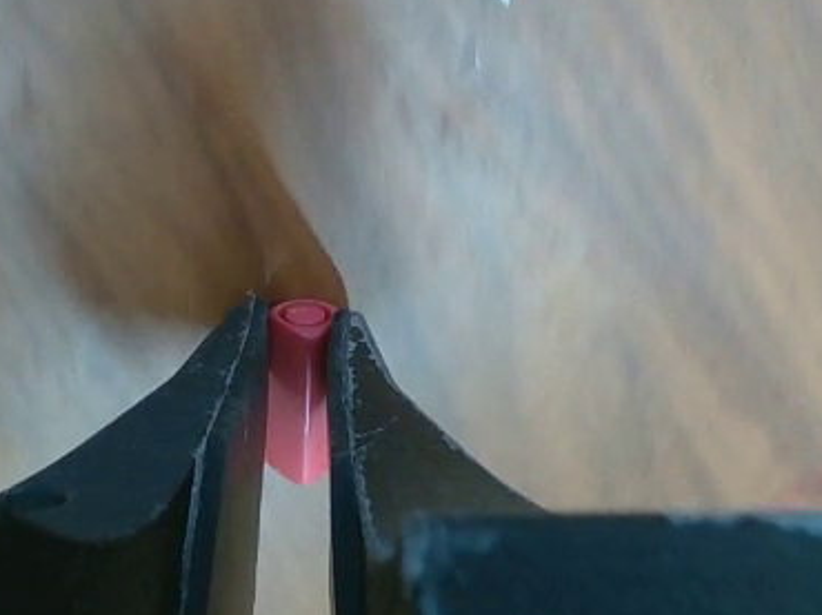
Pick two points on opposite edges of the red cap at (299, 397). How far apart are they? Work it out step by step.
True size ≈ 3.3 cm
Edges: (294, 482), (305, 298)
Apparent size = sqrt((305 - 294)^2 + (482 - 298)^2) = 184 px
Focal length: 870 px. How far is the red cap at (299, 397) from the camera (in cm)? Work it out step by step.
Distance = focal length * true size / apparent size = 870 * 3.3 / 184 = 15.6 cm
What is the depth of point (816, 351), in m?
0.171
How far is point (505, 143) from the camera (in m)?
0.146
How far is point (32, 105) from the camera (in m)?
0.133
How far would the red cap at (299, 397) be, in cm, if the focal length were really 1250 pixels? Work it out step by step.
Distance = focal length * true size / apparent size = 1250 * 3.3 / 184 = 22.4 cm
